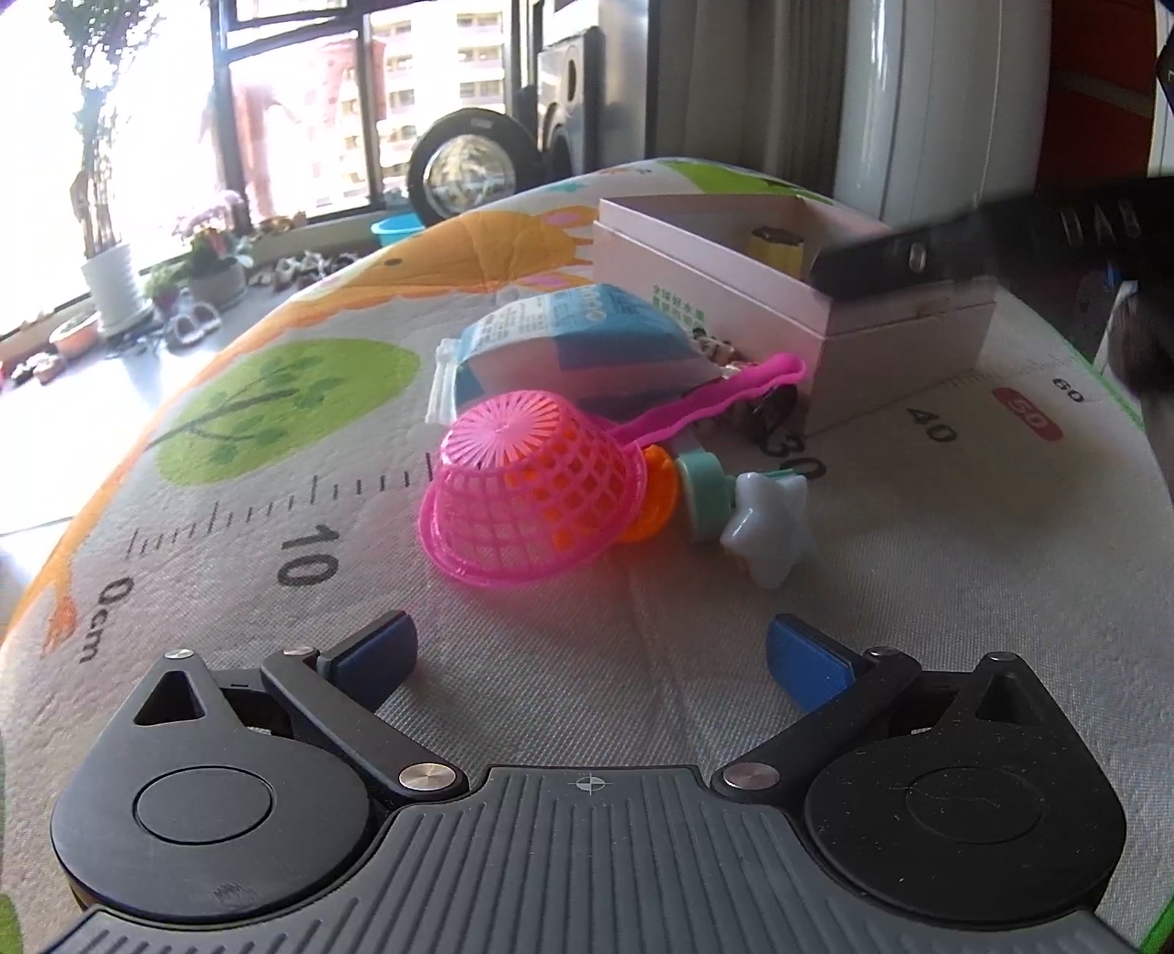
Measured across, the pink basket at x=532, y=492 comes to 6.1 centimeters.
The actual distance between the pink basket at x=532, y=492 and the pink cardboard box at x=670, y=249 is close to 18.2 centimeters.
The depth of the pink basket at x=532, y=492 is 15.6 centimeters.
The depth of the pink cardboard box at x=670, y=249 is 27.2 centimeters.
